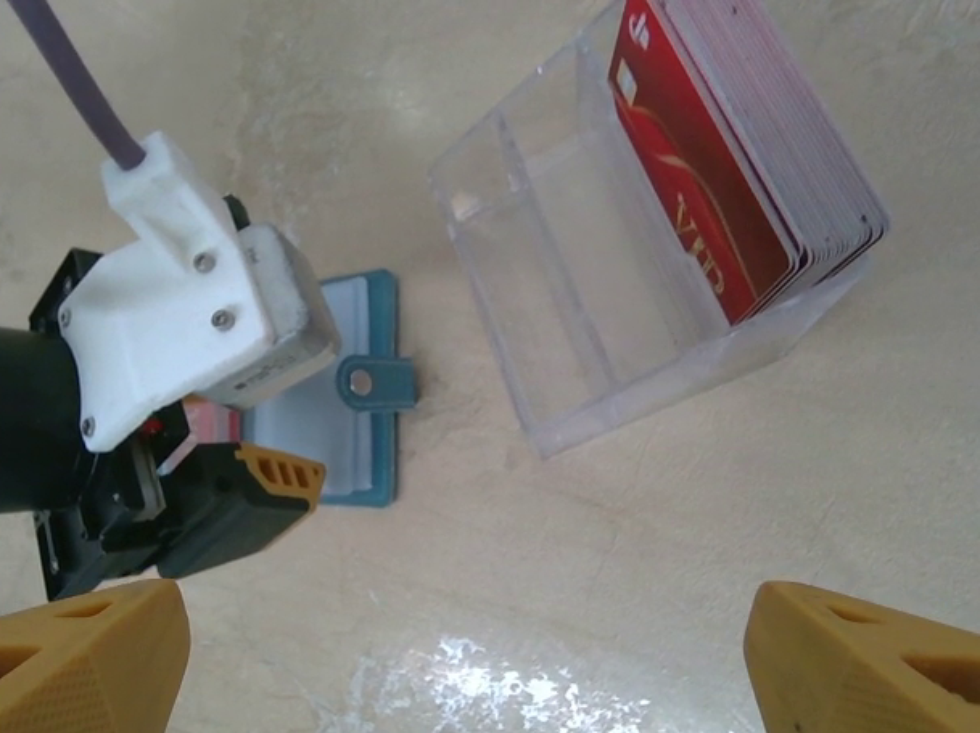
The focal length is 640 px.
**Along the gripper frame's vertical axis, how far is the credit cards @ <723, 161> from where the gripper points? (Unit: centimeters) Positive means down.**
-5.2

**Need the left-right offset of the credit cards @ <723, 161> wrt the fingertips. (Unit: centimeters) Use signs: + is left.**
-5.9

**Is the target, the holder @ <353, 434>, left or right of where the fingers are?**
left

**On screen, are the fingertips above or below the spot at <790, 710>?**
above

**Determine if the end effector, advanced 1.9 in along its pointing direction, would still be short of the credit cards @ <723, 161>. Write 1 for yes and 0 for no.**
1

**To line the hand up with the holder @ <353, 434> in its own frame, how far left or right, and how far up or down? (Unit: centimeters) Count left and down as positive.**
5.0, 7.4

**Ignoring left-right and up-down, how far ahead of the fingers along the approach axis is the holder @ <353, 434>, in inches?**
6.7

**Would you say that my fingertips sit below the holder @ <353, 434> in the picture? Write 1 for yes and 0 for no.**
1

